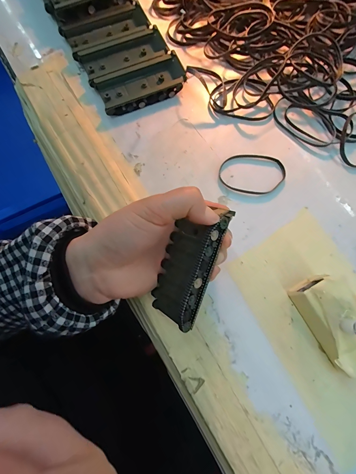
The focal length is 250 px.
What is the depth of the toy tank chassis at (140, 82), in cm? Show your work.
Opposite edges: (101, 99), (184, 68)
True size ≈ 10.1 cm
Apparent size = sqrt((184 - 101)^2 + (99 - 68)^2) = 89 px
Depth = focal length * true size / apparent size = 250 * 10.1 / 89 = 28.4 cm
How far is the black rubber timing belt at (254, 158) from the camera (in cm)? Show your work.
Opposite edges: (218, 170), (285, 178)
True size ≈ 7.2 cm
Apparent size = sqrt((285 - 218)^2 + (178 - 170)^2) = 67 px
Depth = focal length * true size / apparent size = 250 * 7.2 / 67 = 26.9 cm
